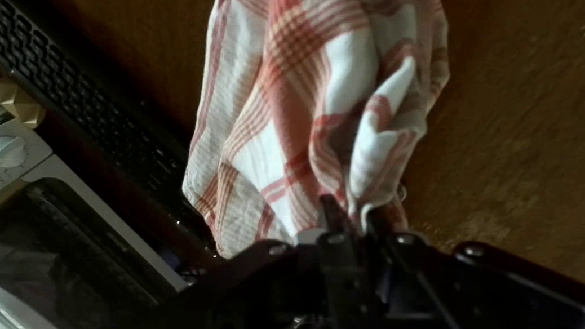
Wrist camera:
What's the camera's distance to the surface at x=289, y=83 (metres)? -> 0.178 metres
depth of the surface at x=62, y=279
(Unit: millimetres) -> 546 millimetres
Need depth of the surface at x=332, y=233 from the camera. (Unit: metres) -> 0.133 metres
